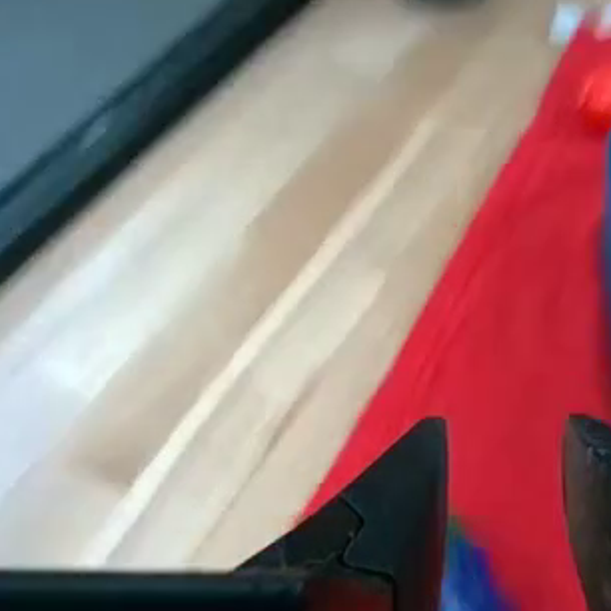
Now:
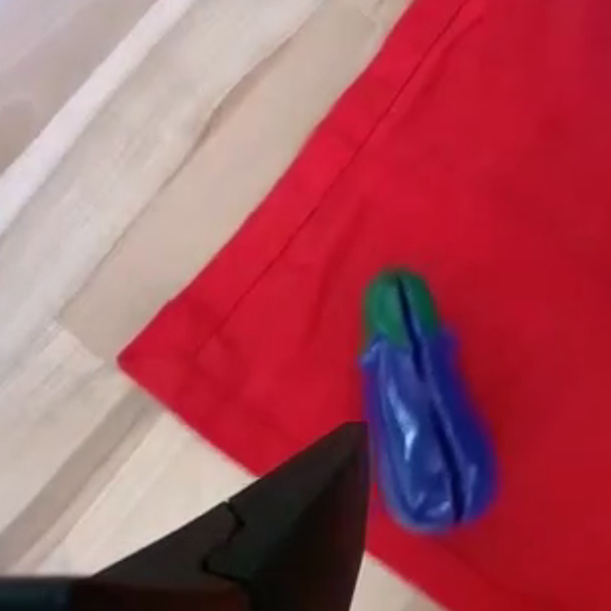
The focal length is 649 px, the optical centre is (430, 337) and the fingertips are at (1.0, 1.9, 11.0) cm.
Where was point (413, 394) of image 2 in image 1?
[466, 599]
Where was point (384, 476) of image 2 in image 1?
out of view
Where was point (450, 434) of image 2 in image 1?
out of view
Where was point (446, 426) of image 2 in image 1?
out of view
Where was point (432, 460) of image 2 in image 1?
out of view
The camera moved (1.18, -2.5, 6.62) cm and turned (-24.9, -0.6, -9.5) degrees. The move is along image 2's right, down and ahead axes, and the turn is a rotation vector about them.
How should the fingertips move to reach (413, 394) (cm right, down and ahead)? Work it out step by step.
Same point in image 1: (466, 599)
Lens distortion: small
Without the rotation = (466, 599) rotated by (24.9, 0.6, 9.5) degrees = (452, 308)
Disparity in y = 308 - 394 = -86 px
Pixels from centre = 308 - 337 = -29 px
Depth = (focal length × move down - pixels from centre × move ahead) / disparity = (649 × (-2.5) - (-29) × 6.62) / (-86) = (-1622.5 - (-191.98)) / (-86) = -1430.52 / (-86) = 16.6 cm
Right of the camera = (x - centre x) × depth / focal length = (413 - 430) × 16.6 / 649 = -0.4 cm
Down from the camera = (y - centre y) × depth / focal length = (394 - 337) × 16.6 / 649 = 1.5 cm
Offset = (right, down, depth) - fingertips = (-0.4, 1.5, 16.6) - (1.0, 1.9, 11.0) = (-1.4, -0.4, 5.6) cm
Is that point where the fingertips would close? no
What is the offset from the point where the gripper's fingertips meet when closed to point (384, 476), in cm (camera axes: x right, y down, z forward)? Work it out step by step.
Same point in image 1: out of view, so can't triangulate
Estimated depth ≈ 16.8 cm
Right of the camera = (x - centre x) × depth / focal length = (384 - 430) × 16.8 / 649 = -1.2 cm
Down from the camera = (y - centre y) × depth / focal length = (476 - 337) × 16.8 / 649 = 3.6 cm
Offset = (right, down, depth) - fingertips = (-1.2, 3.6, 16.8) - (1.0, 1.9, 11.0) = (-2.2, 1.7, 5.8) cm
Is that point where the fingertips would close? no
